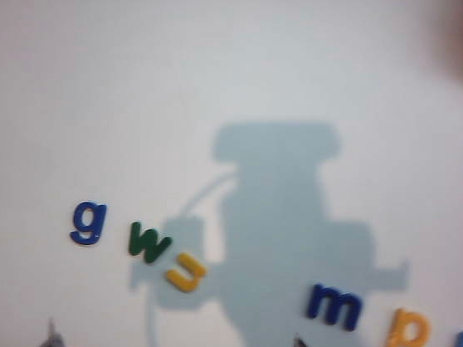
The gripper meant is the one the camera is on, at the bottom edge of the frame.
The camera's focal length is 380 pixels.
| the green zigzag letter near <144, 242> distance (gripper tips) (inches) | 7 |
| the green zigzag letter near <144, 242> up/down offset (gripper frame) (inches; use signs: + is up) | -4 |
